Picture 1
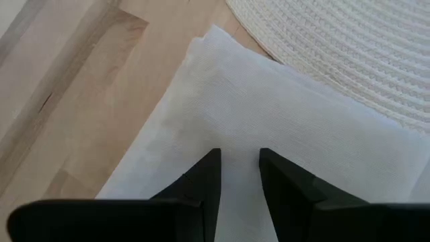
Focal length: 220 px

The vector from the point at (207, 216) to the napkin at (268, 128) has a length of 0.06 m.
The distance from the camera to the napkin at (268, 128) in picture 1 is 0.11 m.
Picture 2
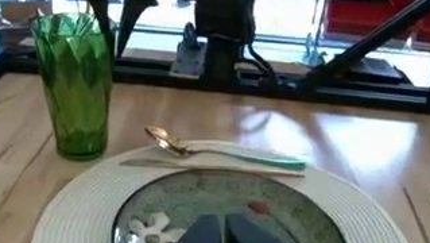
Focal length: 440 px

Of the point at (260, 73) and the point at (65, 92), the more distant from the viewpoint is the point at (260, 73).
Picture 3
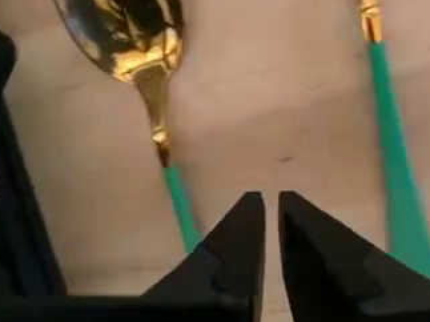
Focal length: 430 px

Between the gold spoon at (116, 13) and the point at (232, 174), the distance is 0.07 m.
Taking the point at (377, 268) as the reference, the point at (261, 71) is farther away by 0.09 m.
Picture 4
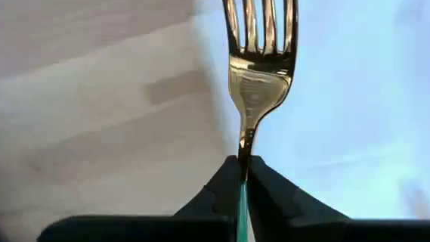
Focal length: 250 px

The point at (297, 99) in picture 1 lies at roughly 0.12 m from the camera.
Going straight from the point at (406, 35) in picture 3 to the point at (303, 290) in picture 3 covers 0.10 m.
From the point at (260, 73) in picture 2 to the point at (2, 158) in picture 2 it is 0.45 m.
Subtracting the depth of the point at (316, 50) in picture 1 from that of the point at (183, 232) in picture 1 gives -0.09 m.
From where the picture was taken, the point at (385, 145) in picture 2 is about 0.63 m away.
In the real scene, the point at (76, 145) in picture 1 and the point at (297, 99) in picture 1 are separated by 0.13 m, point to point.
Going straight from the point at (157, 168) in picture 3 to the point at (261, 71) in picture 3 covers 0.06 m.
